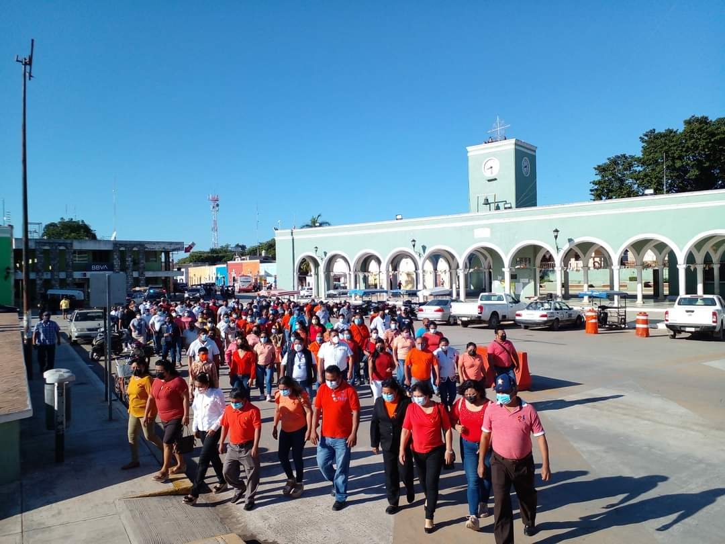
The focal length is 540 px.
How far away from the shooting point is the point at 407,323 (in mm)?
12859

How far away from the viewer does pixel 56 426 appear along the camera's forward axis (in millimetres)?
7195

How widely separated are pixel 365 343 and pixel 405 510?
685 centimetres

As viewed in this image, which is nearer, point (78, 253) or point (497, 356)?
point (497, 356)

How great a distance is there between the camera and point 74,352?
18.5 metres

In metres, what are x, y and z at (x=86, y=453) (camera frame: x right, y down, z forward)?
(-3.92, 2.58, 7.62)

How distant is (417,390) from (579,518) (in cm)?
215

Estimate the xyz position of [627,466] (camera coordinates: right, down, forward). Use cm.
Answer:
(343, 251, 693)

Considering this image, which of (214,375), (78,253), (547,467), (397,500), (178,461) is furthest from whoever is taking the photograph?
(78,253)

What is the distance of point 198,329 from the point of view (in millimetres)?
13352

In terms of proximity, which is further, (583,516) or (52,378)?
(52,378)

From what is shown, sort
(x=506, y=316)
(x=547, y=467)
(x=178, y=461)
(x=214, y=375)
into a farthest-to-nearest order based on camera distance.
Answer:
(x=506, y=316) → (x=214, y=375) → (x=178, y=461) → (x=547, y=467)

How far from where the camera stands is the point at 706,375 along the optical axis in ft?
41.0

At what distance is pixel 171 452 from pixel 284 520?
1.89m

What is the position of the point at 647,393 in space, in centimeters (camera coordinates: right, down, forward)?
(571, 244, 1076)

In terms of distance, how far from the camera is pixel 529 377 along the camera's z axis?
1146 cm

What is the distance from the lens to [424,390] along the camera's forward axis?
5.48m

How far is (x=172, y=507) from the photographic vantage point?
606 cm

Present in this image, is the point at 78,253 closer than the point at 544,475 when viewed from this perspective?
No

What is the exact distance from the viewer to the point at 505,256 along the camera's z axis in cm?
3456

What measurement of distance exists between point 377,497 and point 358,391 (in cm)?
579

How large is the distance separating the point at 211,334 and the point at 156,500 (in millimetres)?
5754

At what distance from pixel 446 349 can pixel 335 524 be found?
4.51 m
